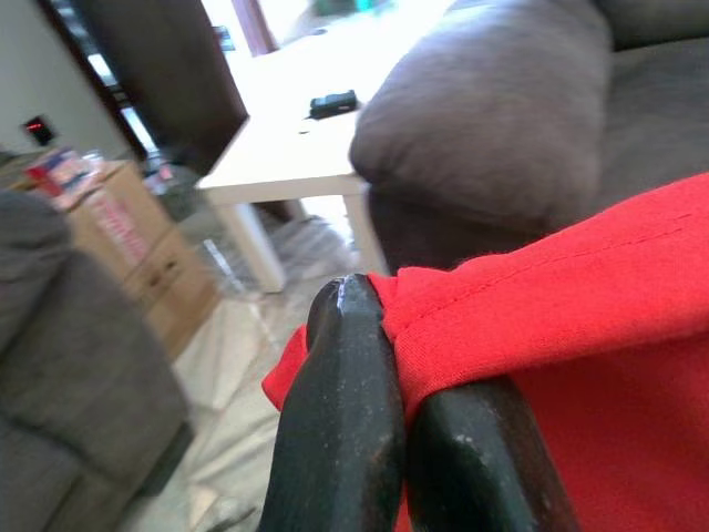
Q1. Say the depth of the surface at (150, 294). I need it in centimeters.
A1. 96.1 centimeters.

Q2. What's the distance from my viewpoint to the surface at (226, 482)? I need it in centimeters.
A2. 81.5 centimeters.

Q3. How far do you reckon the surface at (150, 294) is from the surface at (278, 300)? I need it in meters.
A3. 0.290 meters.

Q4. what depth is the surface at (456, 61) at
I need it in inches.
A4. 19.4 inches.

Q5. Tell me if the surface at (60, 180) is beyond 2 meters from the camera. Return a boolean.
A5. False

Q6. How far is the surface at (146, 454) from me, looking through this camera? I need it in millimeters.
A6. 775 millimeters.

